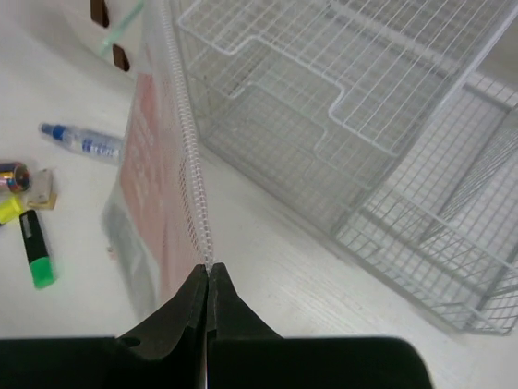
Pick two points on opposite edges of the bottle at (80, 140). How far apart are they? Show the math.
Physical size ~ 3.5 cm
Endpoints: (77, 152), (84, 129)
Apparent size = sqrt((84 - 77)**2 + (152 - 129)**2) = 24 px
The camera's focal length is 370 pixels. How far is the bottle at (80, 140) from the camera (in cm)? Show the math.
Depth = focal length * physical size / apparent size = 370 * 3.5 / 24 = 54.0 cm
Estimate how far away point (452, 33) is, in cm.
49.3
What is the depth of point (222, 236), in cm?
46.2
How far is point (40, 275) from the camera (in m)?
0.446
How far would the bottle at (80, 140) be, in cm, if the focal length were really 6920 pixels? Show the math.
Depth = focal length * physical size / apparent size = 6920 * 3.5 / 24 = 1009.2 cm
